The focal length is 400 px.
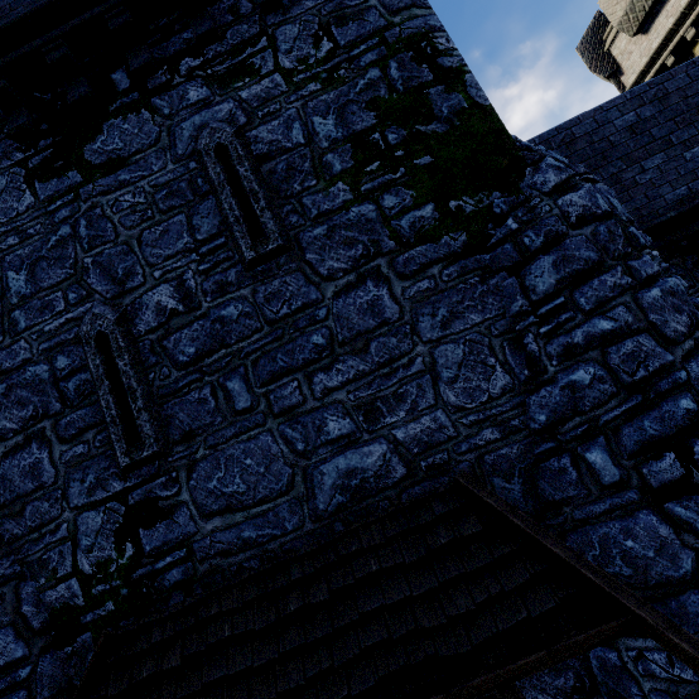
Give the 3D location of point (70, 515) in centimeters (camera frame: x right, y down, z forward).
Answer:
(-336, 199, 509)

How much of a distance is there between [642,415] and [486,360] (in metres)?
1.54

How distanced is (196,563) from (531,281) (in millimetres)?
4937

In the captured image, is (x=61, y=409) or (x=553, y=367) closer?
(x=553, y=367)

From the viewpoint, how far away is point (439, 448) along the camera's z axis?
447cm

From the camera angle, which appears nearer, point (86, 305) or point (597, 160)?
point (86, 305)

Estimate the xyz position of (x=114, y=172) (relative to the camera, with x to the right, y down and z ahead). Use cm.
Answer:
(-325, -247, 560)

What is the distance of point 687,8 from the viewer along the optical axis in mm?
11006

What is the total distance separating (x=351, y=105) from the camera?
5138 millimetres

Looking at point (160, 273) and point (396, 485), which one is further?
point (160, 273)

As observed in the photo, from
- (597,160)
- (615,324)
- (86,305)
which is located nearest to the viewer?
(615,324)

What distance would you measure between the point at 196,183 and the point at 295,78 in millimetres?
1956

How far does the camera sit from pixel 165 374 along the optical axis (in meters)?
5.11

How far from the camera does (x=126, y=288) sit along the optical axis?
534 centimetres

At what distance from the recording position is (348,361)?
15.6 ft

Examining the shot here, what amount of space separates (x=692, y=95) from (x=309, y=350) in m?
8.65

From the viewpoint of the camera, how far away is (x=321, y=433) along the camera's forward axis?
15.4ft

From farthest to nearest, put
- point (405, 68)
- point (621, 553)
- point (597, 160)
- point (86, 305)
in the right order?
point (597, 160)
point (86, 305)
point (405, 68)
point (621, 553)

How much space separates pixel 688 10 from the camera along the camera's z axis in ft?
36.3

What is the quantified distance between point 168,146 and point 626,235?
5.93 meters

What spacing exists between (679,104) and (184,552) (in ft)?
35.6

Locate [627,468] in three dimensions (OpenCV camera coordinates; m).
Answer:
(2.66, 1.13, 3.82)

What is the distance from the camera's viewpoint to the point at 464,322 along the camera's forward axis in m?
4.58
